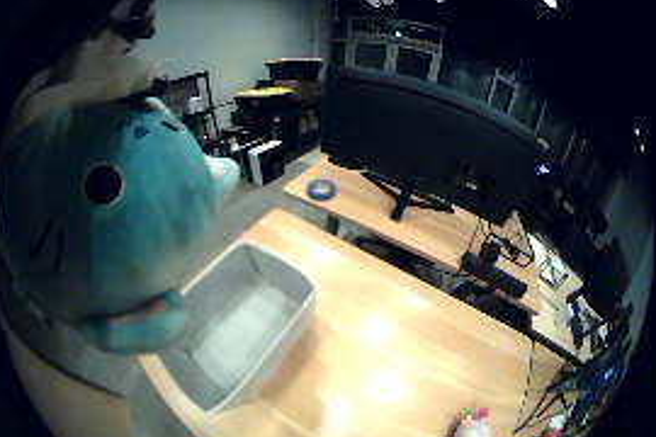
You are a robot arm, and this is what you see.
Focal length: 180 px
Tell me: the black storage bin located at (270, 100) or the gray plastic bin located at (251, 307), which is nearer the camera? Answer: The gray plastic bin.
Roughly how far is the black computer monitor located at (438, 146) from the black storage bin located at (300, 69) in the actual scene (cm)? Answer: 279.1 cm.
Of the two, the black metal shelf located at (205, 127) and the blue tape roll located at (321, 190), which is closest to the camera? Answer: The blue tape roll.
